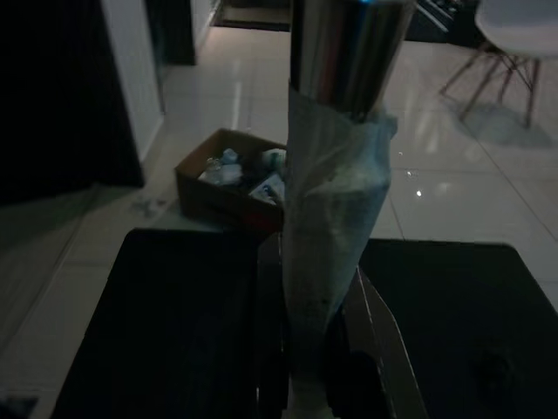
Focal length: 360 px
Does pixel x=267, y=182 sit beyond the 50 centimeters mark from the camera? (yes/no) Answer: yes
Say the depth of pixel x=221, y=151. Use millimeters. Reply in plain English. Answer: From the viewpoint of this photo, pixel x=221, y=151 is 1134 millimeters away.
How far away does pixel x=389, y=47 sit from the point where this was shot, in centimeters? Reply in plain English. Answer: Pixel x=389, y=47 has a depth from the camera of 7.4 centimeters.
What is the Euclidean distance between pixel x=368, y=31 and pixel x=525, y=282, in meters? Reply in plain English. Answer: Measured in 3D, the distance from pixel x=368, y=31 to pixel x=525, y=282 is 1.060 meters.
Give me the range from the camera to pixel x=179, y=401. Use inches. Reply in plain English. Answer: Pixel x=179, y=401 appears at a camera distance of 25.1 inches.
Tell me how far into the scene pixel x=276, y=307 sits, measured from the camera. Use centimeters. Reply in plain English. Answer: The distance from the camera to pixel x=276, y=307 is 6.9 centimeters.
